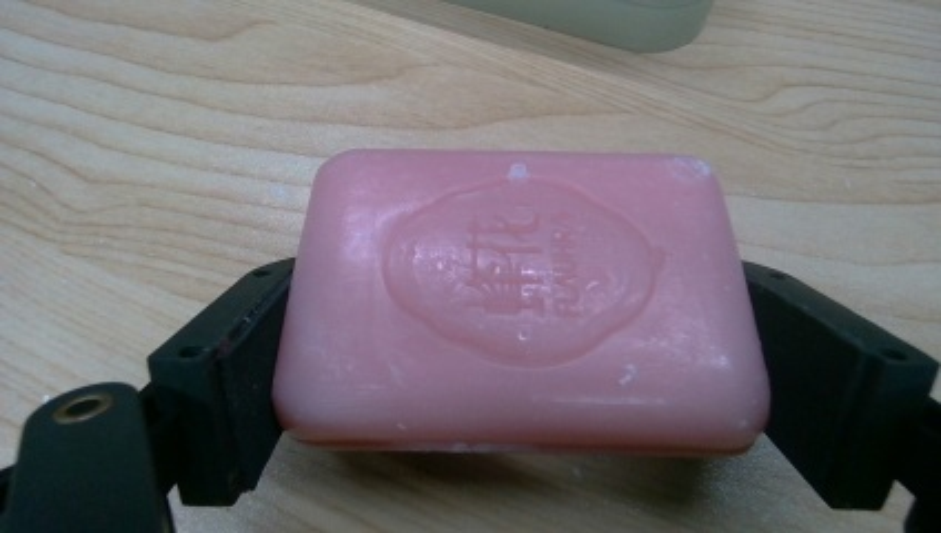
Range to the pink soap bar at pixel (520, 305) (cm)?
7.0 centimeters
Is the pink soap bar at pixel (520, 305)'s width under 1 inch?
no
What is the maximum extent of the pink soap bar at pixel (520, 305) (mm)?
70 millimeters
